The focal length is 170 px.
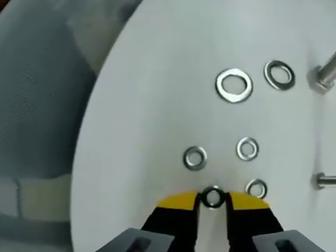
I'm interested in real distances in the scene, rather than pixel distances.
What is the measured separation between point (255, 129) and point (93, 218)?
0.175 meters

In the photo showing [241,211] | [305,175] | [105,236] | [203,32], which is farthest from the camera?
[203,32]

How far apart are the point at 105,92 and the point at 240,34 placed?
0.161m

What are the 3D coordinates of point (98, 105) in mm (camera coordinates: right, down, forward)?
(-75, -21, 165)

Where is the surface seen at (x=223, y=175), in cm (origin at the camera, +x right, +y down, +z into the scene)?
(4.2, 3.9, 12.0)

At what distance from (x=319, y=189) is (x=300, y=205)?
2.5 cm

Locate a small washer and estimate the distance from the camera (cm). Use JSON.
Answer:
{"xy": [213, 197], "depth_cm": 11.7}

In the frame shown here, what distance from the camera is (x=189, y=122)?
0.451 ft

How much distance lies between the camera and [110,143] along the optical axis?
150 millimetres

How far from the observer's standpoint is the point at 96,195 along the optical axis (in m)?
0.141

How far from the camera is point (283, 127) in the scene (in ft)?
0.382

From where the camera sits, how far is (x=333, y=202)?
0.083 meters

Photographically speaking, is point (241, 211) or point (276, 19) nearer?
point (241, 211)

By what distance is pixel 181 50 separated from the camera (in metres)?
0.160

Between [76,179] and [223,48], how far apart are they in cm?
20.7

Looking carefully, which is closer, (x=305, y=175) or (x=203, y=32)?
(x=305, y=175)

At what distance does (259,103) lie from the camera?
127 millimetres

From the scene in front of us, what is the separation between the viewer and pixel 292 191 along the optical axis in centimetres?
10.1
